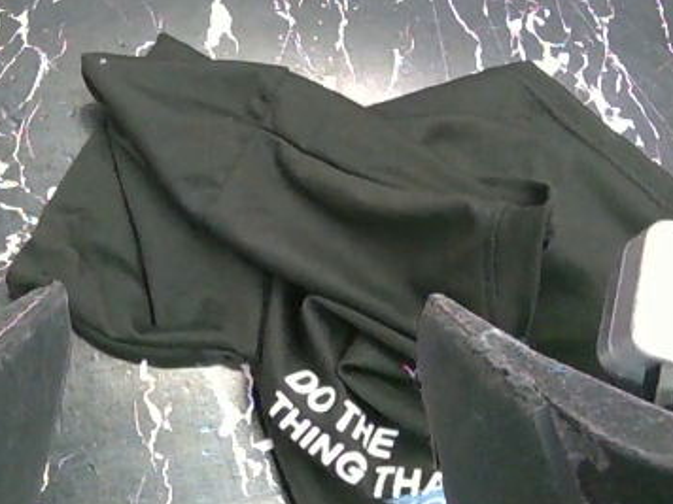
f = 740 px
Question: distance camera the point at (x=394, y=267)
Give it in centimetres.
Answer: 31 centimetres.

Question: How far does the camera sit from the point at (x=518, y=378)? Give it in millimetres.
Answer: 101 millimetres.

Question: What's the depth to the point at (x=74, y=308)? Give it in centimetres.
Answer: 33 centimetres.

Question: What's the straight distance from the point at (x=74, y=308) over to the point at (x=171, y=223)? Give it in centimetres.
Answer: 6 centimetres.

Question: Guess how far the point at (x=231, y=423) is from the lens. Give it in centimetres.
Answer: 34 centimetres.

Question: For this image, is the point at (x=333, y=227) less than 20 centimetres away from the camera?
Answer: No.

